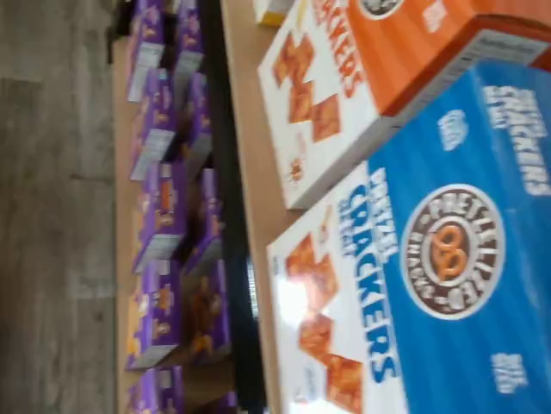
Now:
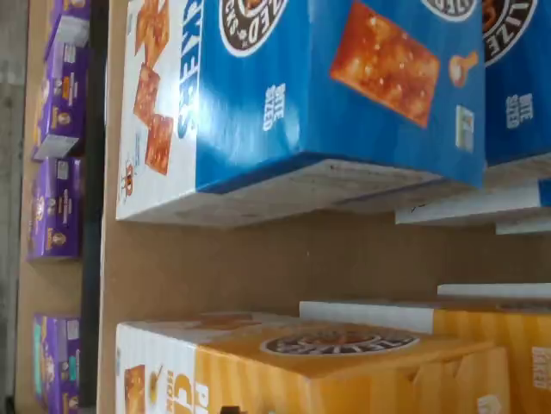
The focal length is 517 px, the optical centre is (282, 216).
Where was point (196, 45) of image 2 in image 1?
[380, 300]
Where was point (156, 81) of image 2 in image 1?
[328, 324]
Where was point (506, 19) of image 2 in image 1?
out of view
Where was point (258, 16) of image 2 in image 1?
[458, 288]
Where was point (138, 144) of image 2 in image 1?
[311, 379]
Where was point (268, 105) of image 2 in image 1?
[499, 370]
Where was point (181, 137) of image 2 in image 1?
[377, 381]
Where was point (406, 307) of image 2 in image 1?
out of view
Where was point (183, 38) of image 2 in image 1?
[360, 292]
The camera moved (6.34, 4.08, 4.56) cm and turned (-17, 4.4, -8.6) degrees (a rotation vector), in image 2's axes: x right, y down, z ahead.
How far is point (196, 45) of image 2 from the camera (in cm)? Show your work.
Same point in image 1: (380, 300)
Lens distortion: small
Without the rotation = (380, 300) rotated by (17, -4.4, 8.6) degrees = (337, 156)
Shift in x = 337 - 196 = 141 px
Pixels from centre = 337 - 282 = 55 px
Depth = (focal length * move right - pixels from centre * move ahead) / shift = (517 * 6.34 - 55 * 4.56) / 141 = (3277.78 - 250.8) / 141 = 3026.98 / 141 = 21.5 cm
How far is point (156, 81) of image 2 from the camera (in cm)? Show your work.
Same point in image 1: (328, 324)
Lens distortion: small
Without the rotation = (328, 324) rotated by (17, -4.4, 8.6) degrees = (283, 172)
Shift in x = 283 - 156 = 127 px
Pixels from centre = 283 - 282 = 1 px
Depth = (focal length * move right - pixels from centre * move ahead) / shift = (517 * 6.34 - 1 * 4.56) / 127 = (3277.78 - 4.56) / 127 = 3273.22 / 127 = 25.8 cm
